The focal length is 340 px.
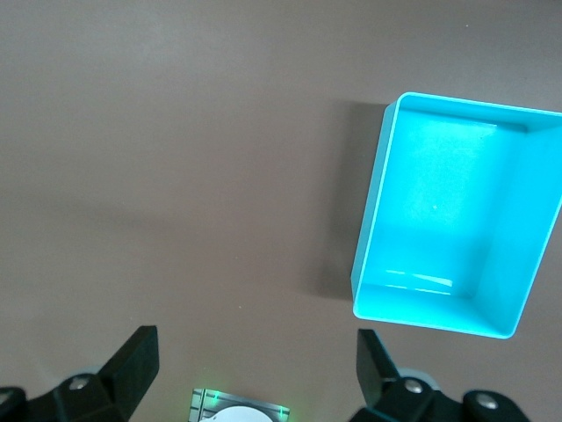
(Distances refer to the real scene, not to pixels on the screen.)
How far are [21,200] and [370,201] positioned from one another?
1.944 ft

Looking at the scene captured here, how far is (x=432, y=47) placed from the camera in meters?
0.490

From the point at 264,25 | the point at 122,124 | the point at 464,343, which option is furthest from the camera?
the point at 464,343

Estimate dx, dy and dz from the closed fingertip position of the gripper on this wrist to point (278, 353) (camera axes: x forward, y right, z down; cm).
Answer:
(47.4, 0.3, 20.6)

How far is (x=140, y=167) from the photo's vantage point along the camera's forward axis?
560mm

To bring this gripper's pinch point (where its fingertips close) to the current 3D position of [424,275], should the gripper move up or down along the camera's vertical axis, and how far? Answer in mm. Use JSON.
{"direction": "down", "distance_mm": 48}

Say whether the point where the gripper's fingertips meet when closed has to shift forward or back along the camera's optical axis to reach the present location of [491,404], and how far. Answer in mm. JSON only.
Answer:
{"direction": "back", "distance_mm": 71}

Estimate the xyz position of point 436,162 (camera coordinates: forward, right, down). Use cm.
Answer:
(52.9, 24.0, -7.8)

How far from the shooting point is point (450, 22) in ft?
1.576

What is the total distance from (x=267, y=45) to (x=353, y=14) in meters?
0.131

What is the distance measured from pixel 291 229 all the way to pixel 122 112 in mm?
331

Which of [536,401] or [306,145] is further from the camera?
[536,401]

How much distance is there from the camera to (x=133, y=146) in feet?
1.809

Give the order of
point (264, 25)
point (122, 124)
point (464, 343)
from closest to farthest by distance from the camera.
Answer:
point (264, 25)
point (122, 124)
point (464, 343)

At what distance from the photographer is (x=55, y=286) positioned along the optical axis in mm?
627

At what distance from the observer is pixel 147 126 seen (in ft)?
1.779

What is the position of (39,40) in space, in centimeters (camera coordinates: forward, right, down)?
(51.7, -37.3, -26.5)

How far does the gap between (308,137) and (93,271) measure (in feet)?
1.488

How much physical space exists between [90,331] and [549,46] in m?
0.899

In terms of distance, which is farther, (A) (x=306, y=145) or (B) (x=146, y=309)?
(B) (x=146, y=309)

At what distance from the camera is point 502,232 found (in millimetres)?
532

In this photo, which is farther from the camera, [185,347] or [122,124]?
[185,347]

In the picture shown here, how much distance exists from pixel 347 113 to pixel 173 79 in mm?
273

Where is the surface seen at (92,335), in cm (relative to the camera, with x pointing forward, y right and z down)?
(65.1, -36.8, 23.7)

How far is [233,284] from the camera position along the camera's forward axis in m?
0.606

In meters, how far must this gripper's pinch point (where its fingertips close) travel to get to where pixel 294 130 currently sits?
0.413

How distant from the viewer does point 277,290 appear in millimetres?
604
